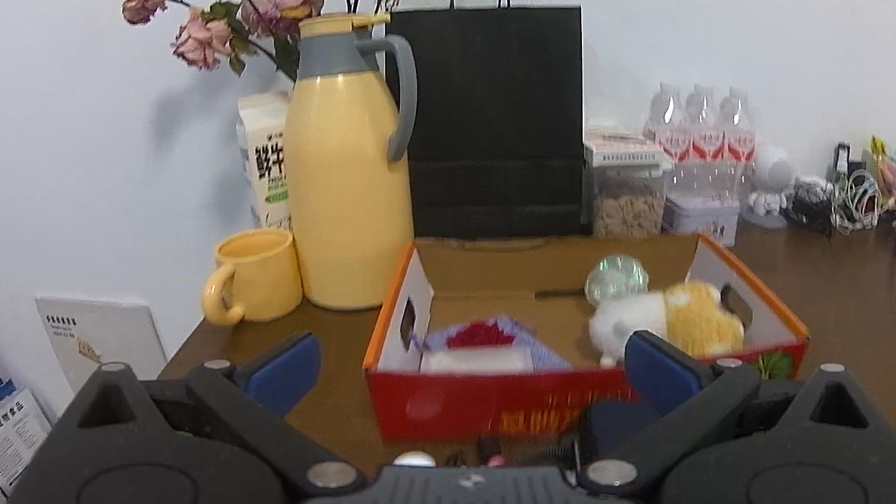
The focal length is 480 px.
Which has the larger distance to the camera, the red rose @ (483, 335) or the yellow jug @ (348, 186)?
the yellow jug
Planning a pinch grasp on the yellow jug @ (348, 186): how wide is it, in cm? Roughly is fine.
about 13 cm
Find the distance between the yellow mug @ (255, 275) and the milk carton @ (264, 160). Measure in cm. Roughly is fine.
about 15 cm
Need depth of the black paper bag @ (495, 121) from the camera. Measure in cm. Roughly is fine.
about 61 cm
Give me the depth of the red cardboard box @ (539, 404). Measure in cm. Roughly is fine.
about 30 cm
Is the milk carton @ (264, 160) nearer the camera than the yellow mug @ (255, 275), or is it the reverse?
the yellow mug
